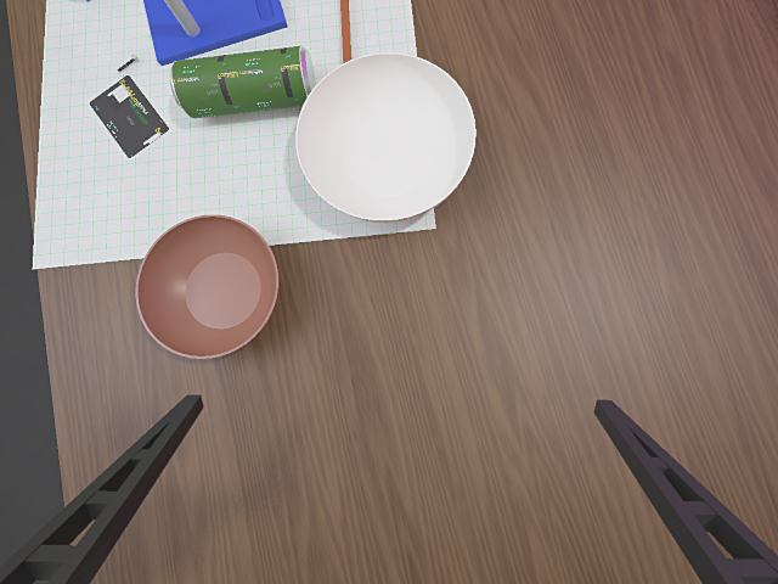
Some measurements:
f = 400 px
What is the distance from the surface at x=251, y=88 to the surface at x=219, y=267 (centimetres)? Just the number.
17.6
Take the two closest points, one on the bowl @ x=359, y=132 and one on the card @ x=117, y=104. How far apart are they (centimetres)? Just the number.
16.2
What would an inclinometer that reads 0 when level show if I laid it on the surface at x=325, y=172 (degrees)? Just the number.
37
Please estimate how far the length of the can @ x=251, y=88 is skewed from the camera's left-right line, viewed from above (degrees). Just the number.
5
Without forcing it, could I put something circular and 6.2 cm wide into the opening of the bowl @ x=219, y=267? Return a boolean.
True
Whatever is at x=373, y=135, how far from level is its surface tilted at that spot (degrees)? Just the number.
0
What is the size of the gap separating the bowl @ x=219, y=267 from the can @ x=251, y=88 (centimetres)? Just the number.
11.3
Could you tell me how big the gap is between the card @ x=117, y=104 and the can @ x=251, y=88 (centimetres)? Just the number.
3.2
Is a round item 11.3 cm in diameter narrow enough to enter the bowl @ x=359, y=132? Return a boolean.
True
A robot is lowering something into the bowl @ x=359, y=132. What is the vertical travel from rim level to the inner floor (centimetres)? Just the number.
4.2
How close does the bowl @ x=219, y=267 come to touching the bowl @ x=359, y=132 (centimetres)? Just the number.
6.5
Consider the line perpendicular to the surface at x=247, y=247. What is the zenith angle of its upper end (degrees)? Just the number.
40
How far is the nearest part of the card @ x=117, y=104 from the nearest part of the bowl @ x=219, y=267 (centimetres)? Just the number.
12.0
